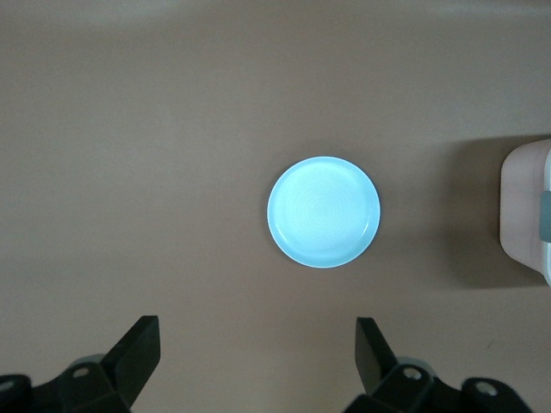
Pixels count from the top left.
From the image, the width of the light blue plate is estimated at 18.6 cm.
